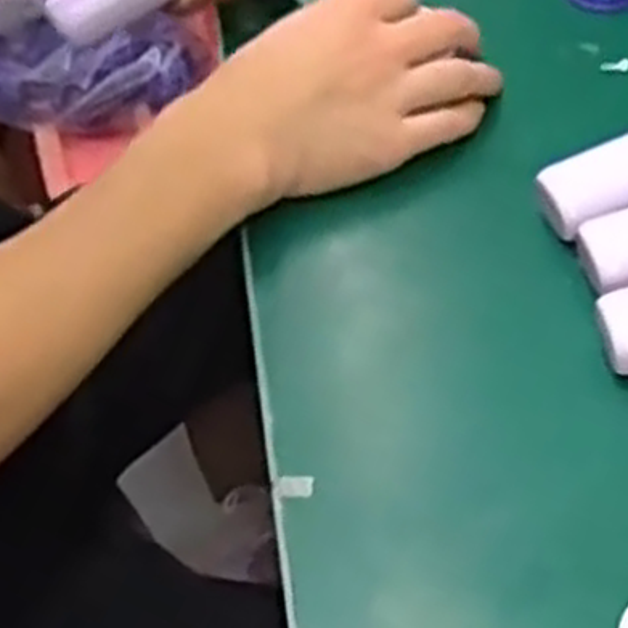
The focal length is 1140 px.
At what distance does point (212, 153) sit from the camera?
543 millimetres

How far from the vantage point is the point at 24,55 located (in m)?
1.153

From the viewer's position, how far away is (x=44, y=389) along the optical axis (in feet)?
1.648

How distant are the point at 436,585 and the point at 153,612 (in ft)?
0.979

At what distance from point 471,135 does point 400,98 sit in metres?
0.060

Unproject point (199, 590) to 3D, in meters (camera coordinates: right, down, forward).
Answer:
(-0.071, 0.172, 0.710)

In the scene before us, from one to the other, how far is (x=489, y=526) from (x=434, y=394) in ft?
0.240

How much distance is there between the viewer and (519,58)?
2.200 feet

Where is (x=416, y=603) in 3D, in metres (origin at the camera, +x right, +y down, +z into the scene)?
(0.040, 0.115, 0.445)

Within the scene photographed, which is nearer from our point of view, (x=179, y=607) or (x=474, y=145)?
(x=474, y=145)

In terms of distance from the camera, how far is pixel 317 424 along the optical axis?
1.660 feet

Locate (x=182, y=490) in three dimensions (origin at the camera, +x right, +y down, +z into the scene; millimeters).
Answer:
(-119, 161, 1046)

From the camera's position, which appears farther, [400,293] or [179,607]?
[179,607]

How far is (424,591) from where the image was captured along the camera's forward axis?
0.449 m

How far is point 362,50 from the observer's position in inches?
23.07

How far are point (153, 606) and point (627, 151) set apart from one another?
1.264 ft

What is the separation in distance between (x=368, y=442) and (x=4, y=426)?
0.500 ft

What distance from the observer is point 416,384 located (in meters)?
0.519

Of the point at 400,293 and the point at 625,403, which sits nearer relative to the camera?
the point at 625,403

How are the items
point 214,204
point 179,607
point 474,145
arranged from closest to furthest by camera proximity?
point 214,204 → point 474,145 → point 179,607

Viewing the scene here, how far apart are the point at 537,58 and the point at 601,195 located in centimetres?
14.5

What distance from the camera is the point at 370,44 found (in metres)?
0.587

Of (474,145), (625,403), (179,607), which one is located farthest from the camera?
(179,607)
